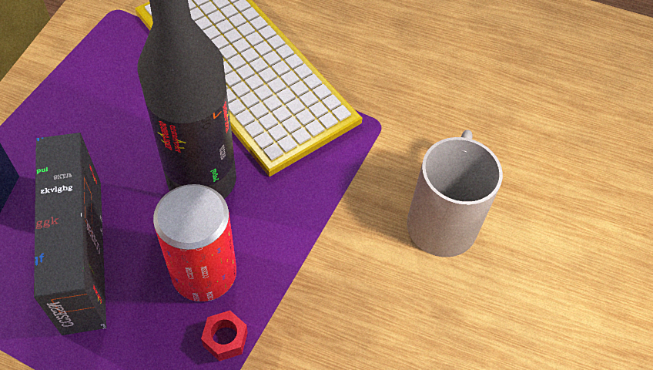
the spot at (186,8) to the box at (68,236) dist (inches) = 9.2
the nut at (219,324) to the spot at (222,192) dist (inches) = 5.8
the keyboard at (269,85) to the mug at (457,180) dist (inches) = 9.8
the spot at (372,169) to the spot at (463,164) dist (inches) = 4.6
the spot at (13,174) to the spot at (648,140) dist (inches) = 28.4
